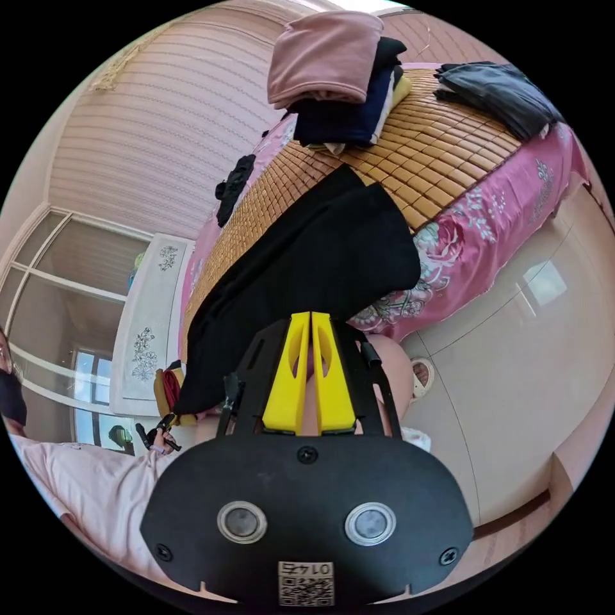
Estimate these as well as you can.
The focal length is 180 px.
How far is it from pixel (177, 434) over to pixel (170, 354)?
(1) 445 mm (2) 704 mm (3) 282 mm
2
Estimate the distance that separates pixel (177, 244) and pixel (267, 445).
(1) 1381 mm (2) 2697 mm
2
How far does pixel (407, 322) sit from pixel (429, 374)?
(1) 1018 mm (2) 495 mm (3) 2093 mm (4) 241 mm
2
